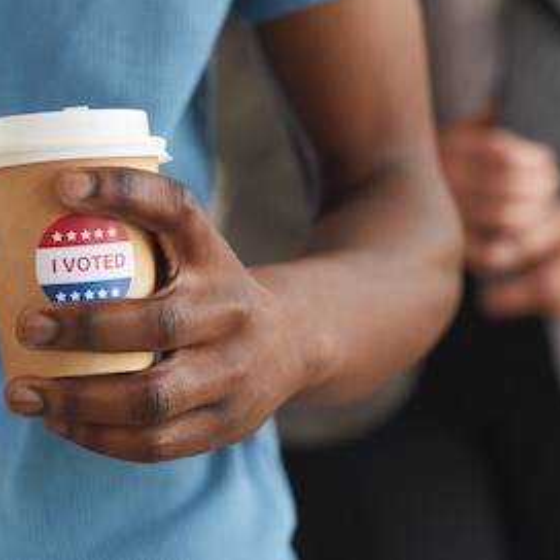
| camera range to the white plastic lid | 1019 millimetres |
